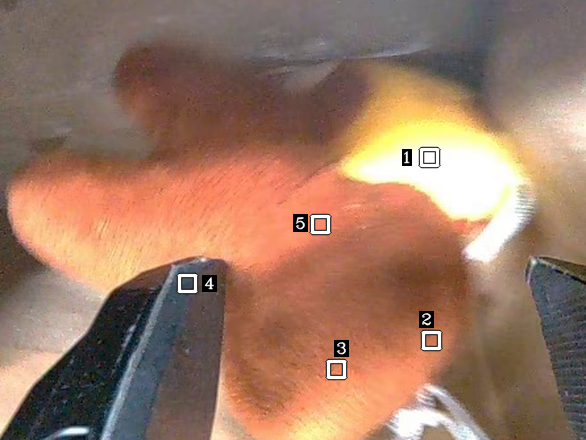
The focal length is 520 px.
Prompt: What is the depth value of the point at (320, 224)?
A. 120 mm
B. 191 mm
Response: A

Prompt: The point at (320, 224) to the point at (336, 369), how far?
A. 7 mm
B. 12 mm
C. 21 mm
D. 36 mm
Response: D

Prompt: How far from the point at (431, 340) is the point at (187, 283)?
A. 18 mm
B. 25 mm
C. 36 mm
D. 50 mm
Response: D

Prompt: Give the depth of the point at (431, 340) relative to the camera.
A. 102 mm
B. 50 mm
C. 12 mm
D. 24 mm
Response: A

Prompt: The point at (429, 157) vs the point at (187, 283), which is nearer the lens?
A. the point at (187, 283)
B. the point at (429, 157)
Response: A

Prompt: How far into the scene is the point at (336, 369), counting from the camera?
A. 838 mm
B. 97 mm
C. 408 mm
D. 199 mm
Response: B

